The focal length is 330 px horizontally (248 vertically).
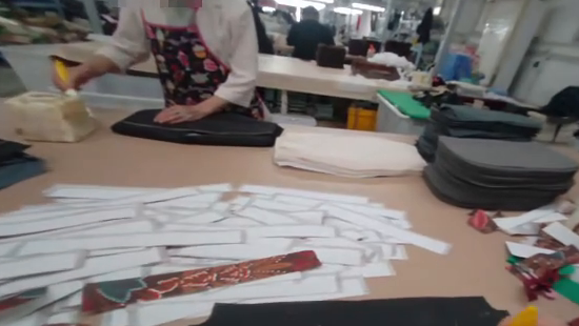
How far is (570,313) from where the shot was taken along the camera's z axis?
0.361m

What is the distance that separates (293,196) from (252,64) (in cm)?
66.7

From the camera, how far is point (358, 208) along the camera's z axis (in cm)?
65.9

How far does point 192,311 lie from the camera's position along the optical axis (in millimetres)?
402

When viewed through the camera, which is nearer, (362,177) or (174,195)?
(174,195)

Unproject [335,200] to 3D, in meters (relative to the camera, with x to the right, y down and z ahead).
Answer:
(0.095, 0.104, 0.692)

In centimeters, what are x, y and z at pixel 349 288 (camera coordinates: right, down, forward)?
(8.0, 23.7, 43.6)

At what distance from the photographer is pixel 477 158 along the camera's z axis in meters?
0.668

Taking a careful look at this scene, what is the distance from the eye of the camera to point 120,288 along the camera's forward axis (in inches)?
17.05

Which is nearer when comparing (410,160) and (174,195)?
(174,195)

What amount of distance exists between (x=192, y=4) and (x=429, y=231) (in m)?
0.978

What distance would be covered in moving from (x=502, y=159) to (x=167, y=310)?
0.709m

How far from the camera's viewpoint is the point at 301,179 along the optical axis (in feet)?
2.640

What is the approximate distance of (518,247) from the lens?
1.675 ft

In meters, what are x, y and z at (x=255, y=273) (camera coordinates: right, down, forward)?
(-0.051, 0.209, 0.466)

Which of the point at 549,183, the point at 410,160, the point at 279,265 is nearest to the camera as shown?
the point at 279,265

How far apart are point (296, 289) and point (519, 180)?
1.804 ft

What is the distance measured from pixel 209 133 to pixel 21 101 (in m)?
0.369

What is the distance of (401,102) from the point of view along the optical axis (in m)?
2.062

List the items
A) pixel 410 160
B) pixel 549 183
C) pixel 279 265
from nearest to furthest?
pixel 279 265, pixel 549 183, pixel 410 160

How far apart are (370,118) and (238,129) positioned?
178.2 centimetres

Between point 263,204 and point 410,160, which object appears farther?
point 410,160

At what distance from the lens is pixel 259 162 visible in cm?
88.0
